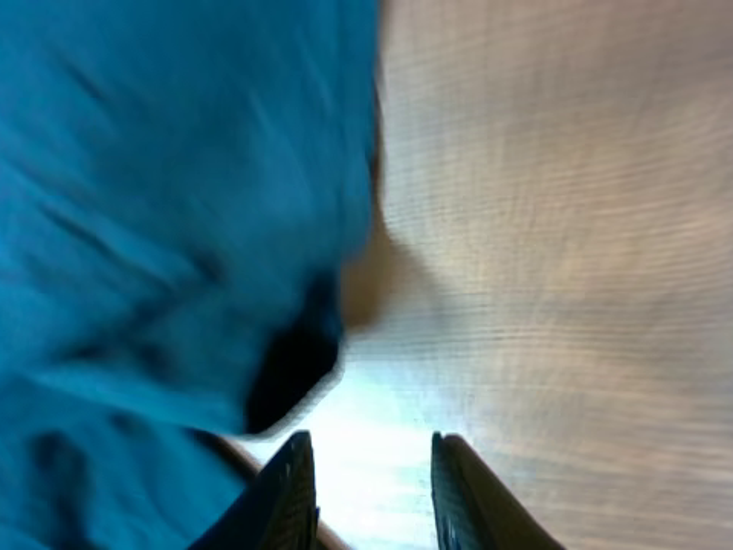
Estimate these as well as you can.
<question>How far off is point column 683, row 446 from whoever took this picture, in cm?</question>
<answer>13 cm.</answer>
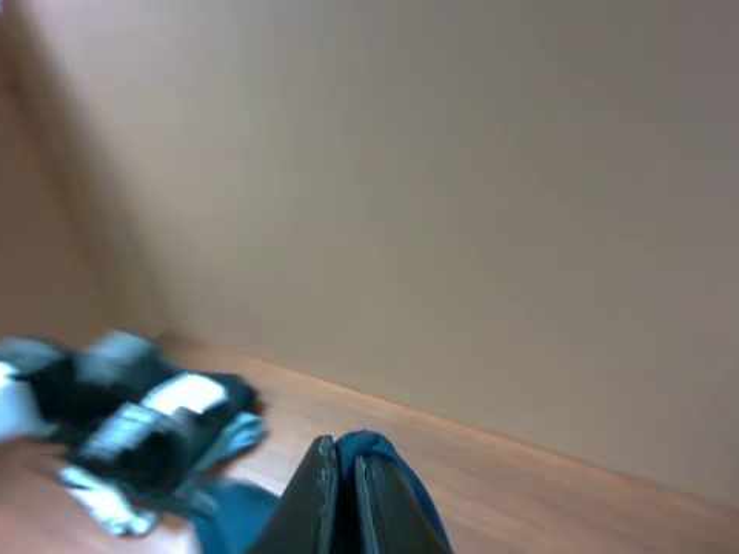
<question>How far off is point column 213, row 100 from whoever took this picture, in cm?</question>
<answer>75 cm.</answer>
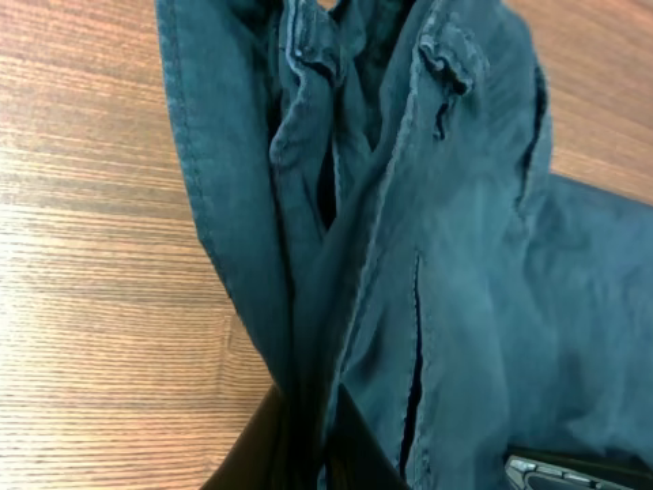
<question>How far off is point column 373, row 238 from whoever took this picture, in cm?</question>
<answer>24 cm.</answer>
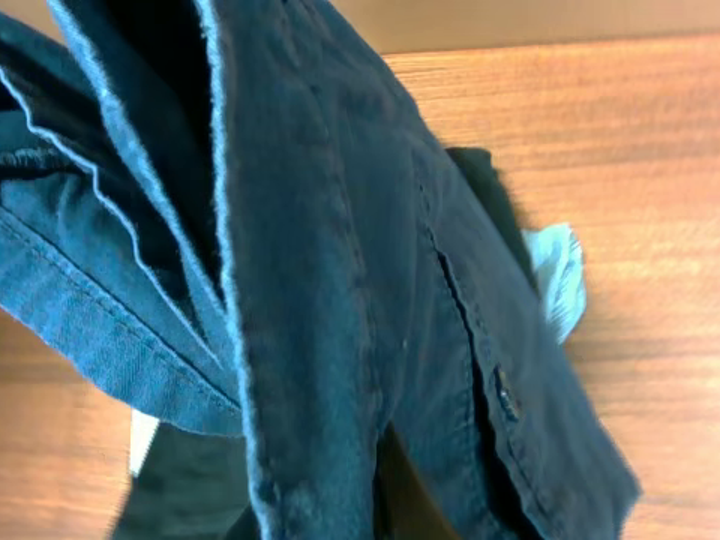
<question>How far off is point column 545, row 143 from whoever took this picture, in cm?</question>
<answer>37 cm.</answer>
